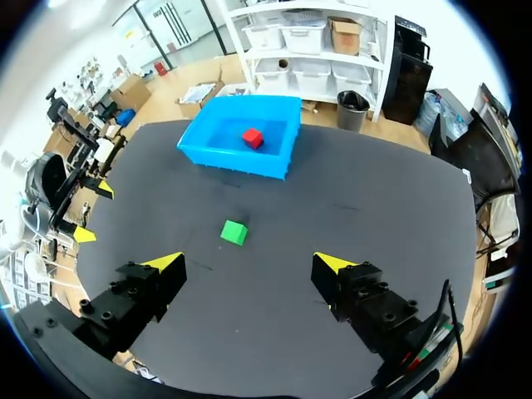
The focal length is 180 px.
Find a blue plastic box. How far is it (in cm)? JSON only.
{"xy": [211, 141], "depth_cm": 40.7}
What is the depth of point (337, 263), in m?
0.09
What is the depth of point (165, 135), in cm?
48.0
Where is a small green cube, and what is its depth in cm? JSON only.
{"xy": [235, 232], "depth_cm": 26.6}
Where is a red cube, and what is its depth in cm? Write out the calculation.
Position in the image: (253, 139)
Opposite edges: (246, 131), (260, 145)
Size in pixels = sqrt((260 - 246)^2 + (145 - 131)^2) = 20 px
Real size ≈ 4.1 cm
Distance from the camera = focal length * real size / size in pixels = 180 * 4.1 / 20 = 36.9 cm
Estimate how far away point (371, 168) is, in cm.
28.2
